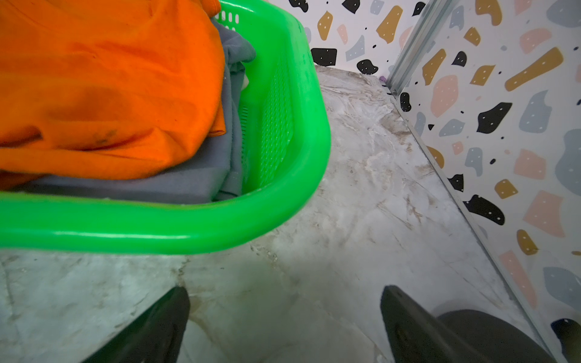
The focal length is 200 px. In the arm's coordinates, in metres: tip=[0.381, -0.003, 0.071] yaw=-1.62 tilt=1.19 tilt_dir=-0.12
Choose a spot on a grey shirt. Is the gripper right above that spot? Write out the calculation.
Grey shirt: pixel (188, 184)
Going straight down, the gripper lands at: (272, 319)
Error right in the image ≈ -0.056 m
Error up in the image ≈ 0.045 m
Image right, in the arm's axes = (cos(yaw), sin(yaw)) = (cos(-1.62), sin(-1.62)) = (-0.049, -0.999)
Image up, in the arm's axes = (-sin(yaw), cos(yaw)) = (0.999, -0.049)
Move = error right * image right + error up * image up = -0.056 * (-0.049, -0.999) + 0.045 * (0.999, -0.049) = (0.048, 0.054) m
Target = tip + move = (0.381, -0.003) + (0.048, 0.054) = (0.429, 0.051) m
Length of the move = sqrt(0.048^2 + 0.054^2) = 0.072 m
Lined up (within 0.02 m)? 0.072 >= 0.02, so no
